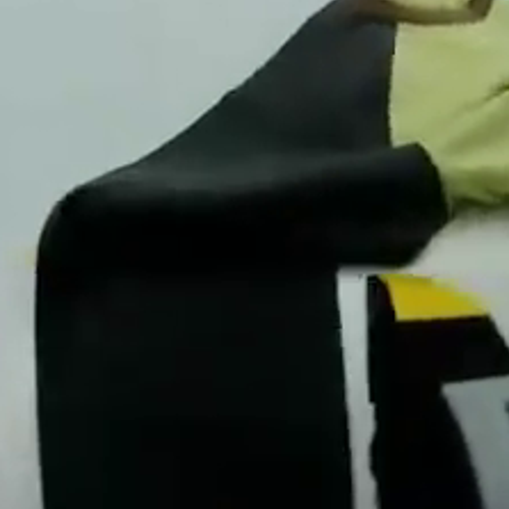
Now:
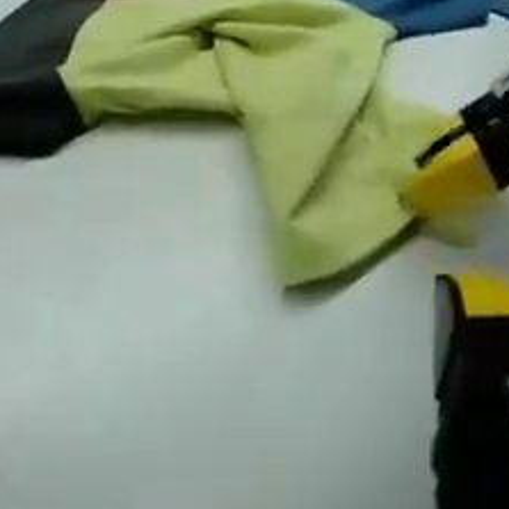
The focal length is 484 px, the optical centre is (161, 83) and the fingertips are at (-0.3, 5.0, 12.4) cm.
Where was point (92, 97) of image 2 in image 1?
[461, 184]
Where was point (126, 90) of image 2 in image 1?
[499, 174]
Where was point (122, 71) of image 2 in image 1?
[476, 144]
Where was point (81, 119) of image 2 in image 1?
[446, 214]
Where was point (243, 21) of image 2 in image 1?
out of view
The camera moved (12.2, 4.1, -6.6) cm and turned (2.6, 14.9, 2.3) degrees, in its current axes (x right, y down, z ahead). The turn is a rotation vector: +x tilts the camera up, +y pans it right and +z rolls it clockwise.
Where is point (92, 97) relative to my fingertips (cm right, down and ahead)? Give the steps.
In image 1: (461, 184)
Lens distortion: too large to triangulate
Depth by eye ≈ 26.6 cm
Right of the camera = (x − centre x) × depth ÷ focal length = (92 − 161) × 26.6 ÷ 484 = -3.8 cm
Down from the camera = (y − centre y) × depth ÷ focal length = (97 − 83) × 26.6 ÷ 484 = 0.8 cm
From the fingertips = (right, down, depth) − fingertips = (-3.8, 0.8, 26.6) − (-0.3, 5.0, 12.4) = (-3.5, -4.2, 14.2) cm
If I closed now, would that point be between the fingertips? no
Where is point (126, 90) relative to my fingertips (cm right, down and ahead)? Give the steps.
In image 1: (499, 174)
Lens distortion: too large to triangulate
Depth by eye ≈ 27.1 cm
Right of the camera = (x − centre x) × depth ÷ focal length = (126 − 161) × 27.1 ÷ 484 = -2.0 cm
Down from the camera = (y − centre y) × depth ÷ focal length = (90 − 83) × 27.1 ÷ 484 = 0.4 cm
From the fingertips = (right, down, depth) − fingertips = (-2.0, 0.4, 27.1) − (-0.3, 5.0, 12.4) = (-1.7, -4.6, 14.7) cm
If I closed now, would that point be between the fingertips? no
